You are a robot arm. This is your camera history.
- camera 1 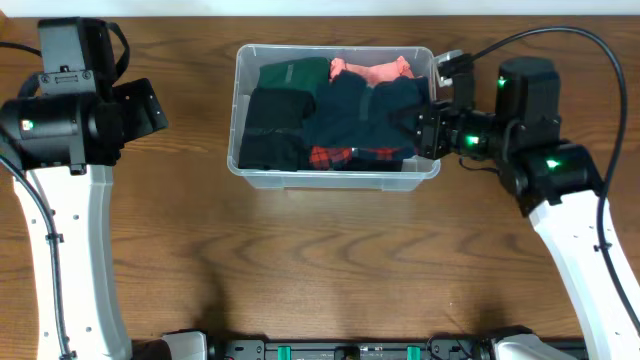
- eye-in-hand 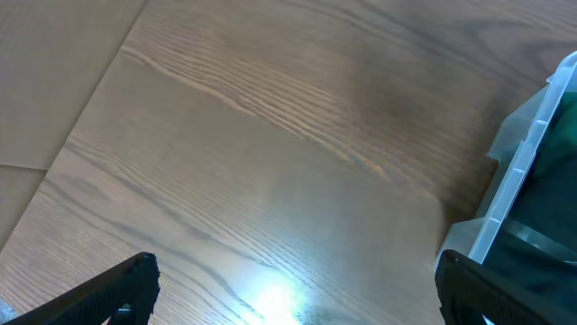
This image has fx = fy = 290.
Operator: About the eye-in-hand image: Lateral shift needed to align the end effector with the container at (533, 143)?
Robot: 22.3 centimeters right
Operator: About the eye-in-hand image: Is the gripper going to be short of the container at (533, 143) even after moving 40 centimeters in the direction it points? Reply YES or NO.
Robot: NO
